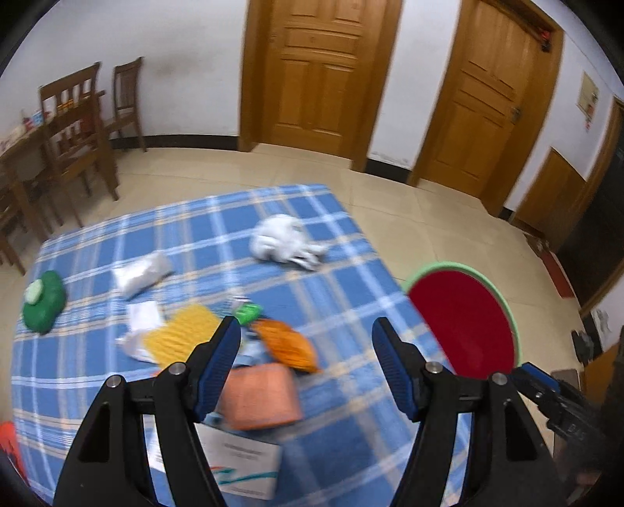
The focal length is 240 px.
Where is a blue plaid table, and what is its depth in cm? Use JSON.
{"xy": [350, 281], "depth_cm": 27.3}
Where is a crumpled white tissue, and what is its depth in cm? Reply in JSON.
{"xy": [281, 241], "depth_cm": 25.7}
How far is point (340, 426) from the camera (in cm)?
16.6
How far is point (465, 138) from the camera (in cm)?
148.8
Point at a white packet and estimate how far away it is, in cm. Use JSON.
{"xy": [141, 275], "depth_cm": 21.5}
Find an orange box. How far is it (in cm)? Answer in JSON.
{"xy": [260, 394], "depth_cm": 14.1}
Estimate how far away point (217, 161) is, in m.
1.578
